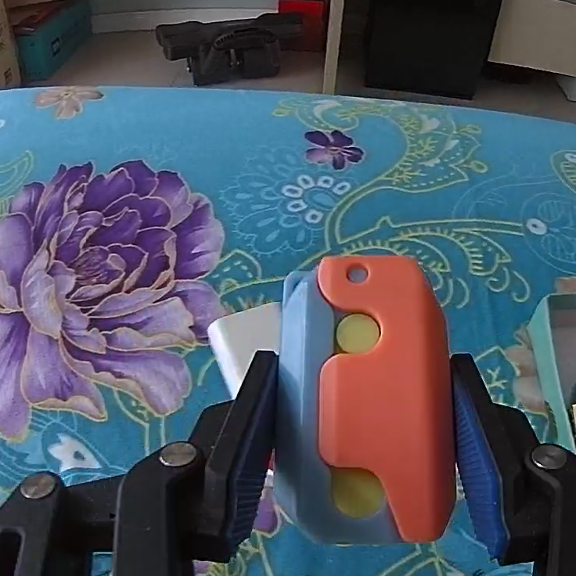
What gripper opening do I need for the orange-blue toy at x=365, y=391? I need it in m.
0.038 m
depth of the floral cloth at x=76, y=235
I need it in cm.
27.8 cm
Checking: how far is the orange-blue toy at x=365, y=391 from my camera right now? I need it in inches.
3.8 in
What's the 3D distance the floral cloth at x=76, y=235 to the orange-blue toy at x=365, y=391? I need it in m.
0.262 m
